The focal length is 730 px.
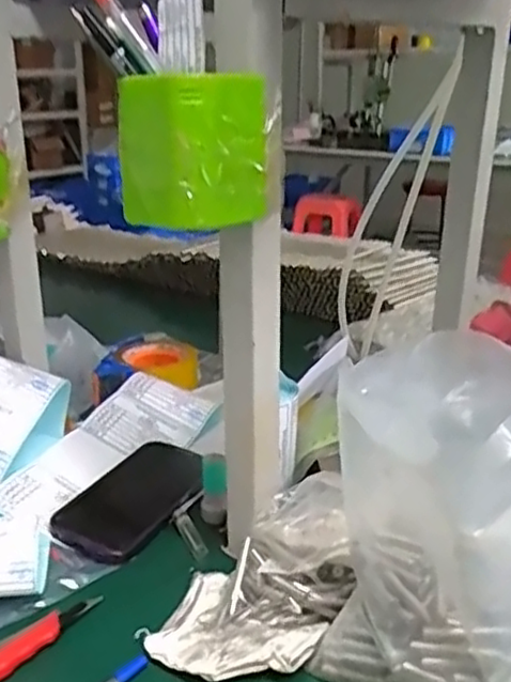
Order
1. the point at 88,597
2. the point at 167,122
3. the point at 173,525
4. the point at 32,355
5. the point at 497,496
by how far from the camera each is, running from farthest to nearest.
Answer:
the point at 32,355 → the point at 173,525 → the point at 88,597 → the point at 167,122 → the point at 497,496

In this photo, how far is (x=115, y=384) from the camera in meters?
0.810

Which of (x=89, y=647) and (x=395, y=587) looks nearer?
(x=395, y=587)

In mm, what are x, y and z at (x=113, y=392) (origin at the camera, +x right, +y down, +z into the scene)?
(-156, 57, 796)

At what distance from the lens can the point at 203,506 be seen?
2.122ft

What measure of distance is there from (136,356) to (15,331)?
0.643 feet

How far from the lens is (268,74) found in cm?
47.5

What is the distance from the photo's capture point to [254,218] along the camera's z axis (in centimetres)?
45.2

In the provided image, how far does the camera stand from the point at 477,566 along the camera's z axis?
0.360 m

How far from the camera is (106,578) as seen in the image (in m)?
0.565

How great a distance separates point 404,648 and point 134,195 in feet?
1.013

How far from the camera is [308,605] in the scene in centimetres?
49.8

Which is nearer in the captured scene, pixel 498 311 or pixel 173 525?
pixel 173 525

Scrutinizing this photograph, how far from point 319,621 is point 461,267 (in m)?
0.415

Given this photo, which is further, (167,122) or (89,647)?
(89,647)

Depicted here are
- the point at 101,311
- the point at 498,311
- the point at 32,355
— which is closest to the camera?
the point at 32,355

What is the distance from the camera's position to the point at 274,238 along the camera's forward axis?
489 millimetres

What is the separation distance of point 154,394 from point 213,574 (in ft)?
0.938

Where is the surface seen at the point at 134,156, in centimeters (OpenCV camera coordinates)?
(-7.1, -10.8, 43.3)

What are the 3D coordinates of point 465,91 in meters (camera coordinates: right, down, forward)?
(0.202, -0.240, 0.724)

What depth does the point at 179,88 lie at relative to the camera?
39.8cm

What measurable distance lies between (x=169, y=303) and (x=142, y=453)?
2.401 ft

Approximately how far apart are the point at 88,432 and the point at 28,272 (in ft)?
0.559
